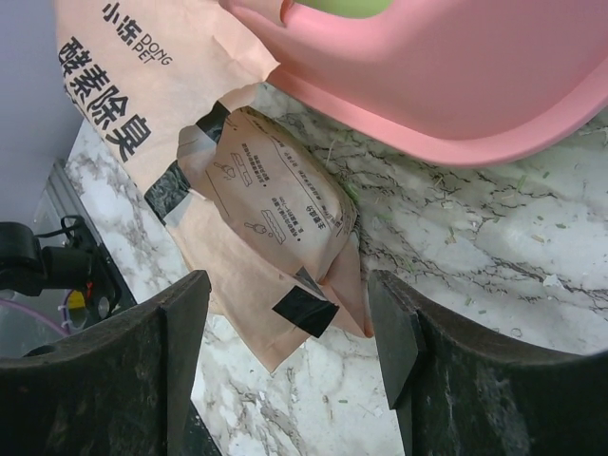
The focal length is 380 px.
- depth of the spot at pixel (69,160) (cm): 69.1
- the spot at pixel (309,81) z-depth (cm): 23.7
- line length the spot at pixel (542,118) to the spot at pixel (69,160) (cm): 76.3
